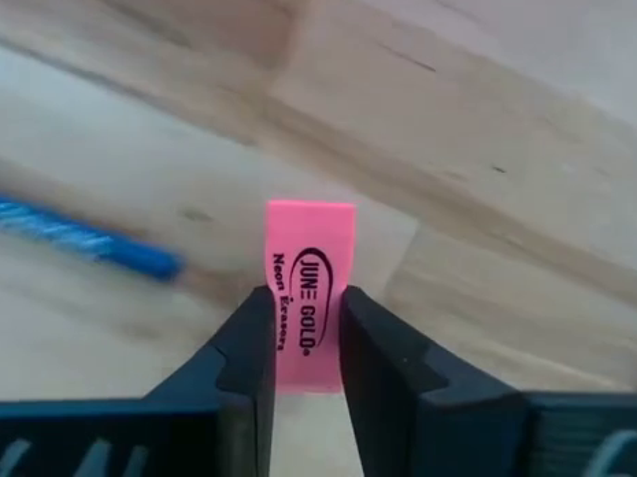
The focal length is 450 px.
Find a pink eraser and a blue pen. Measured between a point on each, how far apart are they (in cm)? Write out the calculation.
Pink eraser: at (310, 225), depth ≈ 10.2 cm
Blue pen: at (28, 221), depth ≈ 11.8 cm
Difference in the image plane ≈ 7.4 cm
Depth difference = 11.8 - 10.2 = 1.6 cm
Total distance = √(difference in the image plane² + depth difference²) = √(7.4² + 1.6²) = 7.6 cm
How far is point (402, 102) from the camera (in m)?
0.115
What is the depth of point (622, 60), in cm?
11.3
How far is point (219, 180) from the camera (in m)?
0.119
